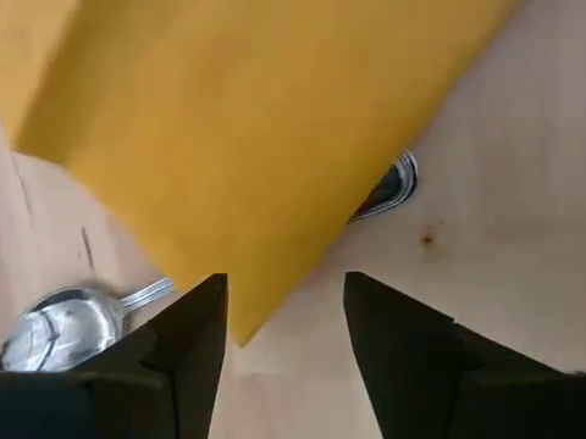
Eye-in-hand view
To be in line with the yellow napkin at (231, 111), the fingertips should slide 1.8 centimeters left.
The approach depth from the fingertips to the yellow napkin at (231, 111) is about 3.4 centimeters.
